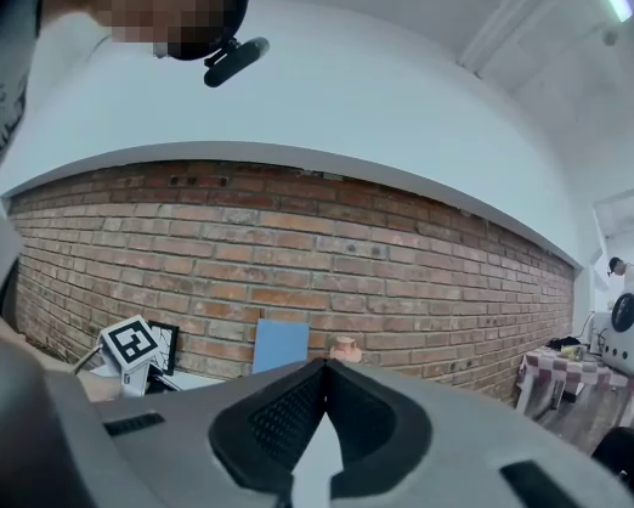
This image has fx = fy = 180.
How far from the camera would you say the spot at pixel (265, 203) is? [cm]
About 57.8 cm
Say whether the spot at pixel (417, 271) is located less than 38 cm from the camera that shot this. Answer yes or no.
No
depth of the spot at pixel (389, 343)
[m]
About 0.536 m
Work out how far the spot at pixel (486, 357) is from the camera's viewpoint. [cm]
About 56.6 cm
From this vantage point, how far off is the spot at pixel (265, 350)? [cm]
About 46.1 cm
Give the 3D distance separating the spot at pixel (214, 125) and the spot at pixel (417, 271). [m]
About 0.811 m
